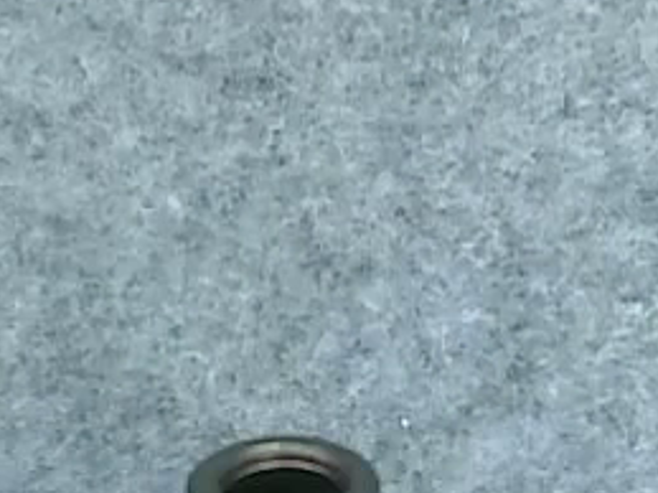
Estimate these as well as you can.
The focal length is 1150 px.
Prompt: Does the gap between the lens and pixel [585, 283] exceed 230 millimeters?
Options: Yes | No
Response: No

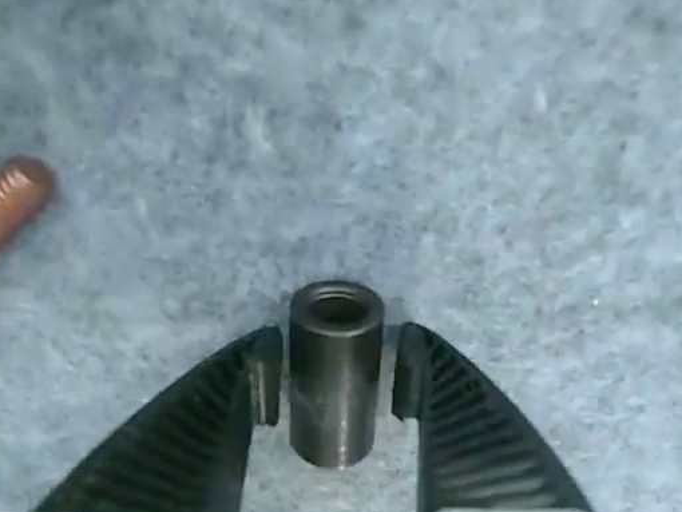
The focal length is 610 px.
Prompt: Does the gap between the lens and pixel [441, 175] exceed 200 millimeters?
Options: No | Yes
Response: No

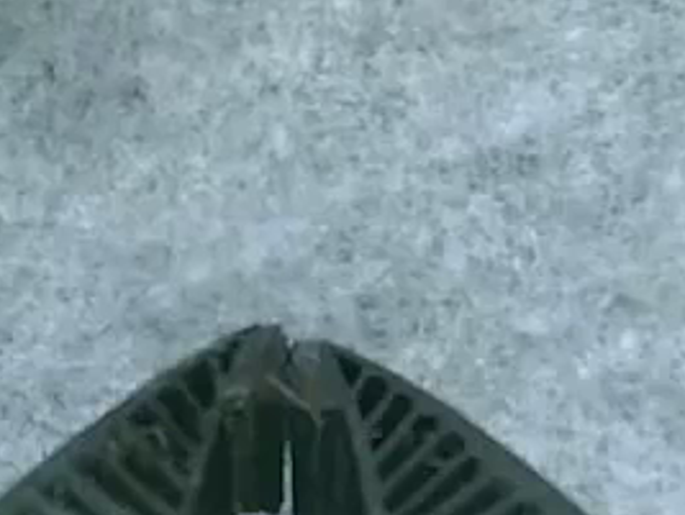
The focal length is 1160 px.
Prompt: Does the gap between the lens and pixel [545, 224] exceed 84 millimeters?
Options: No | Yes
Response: Yes

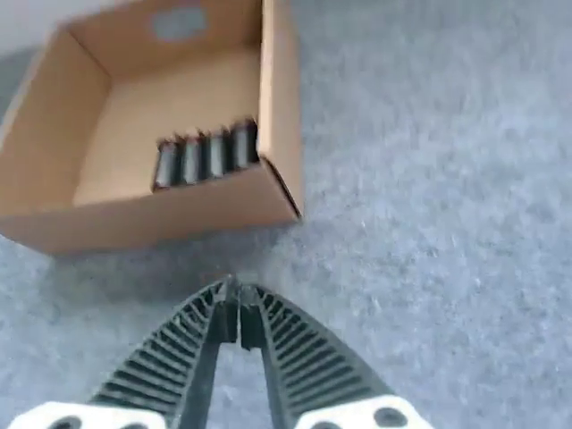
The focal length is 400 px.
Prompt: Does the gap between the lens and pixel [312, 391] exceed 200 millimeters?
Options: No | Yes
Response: No

